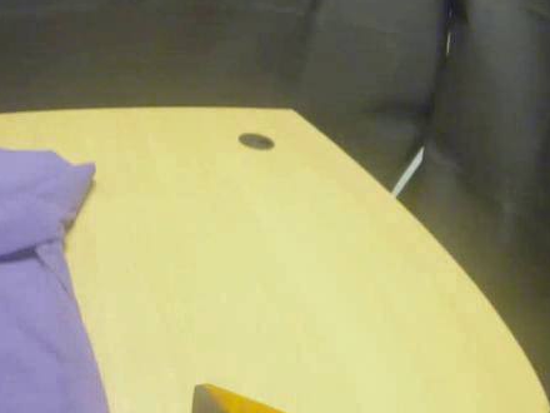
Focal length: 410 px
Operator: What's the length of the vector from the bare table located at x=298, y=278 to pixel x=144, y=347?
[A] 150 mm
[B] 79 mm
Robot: A
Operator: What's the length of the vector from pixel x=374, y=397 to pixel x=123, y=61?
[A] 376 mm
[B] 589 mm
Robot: B
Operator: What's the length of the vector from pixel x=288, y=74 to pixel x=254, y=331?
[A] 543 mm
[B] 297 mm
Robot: A
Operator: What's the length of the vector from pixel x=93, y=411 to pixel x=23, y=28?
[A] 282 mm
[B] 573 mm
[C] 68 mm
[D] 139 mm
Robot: B
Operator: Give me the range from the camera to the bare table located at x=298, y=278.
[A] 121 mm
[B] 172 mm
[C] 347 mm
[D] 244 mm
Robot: C
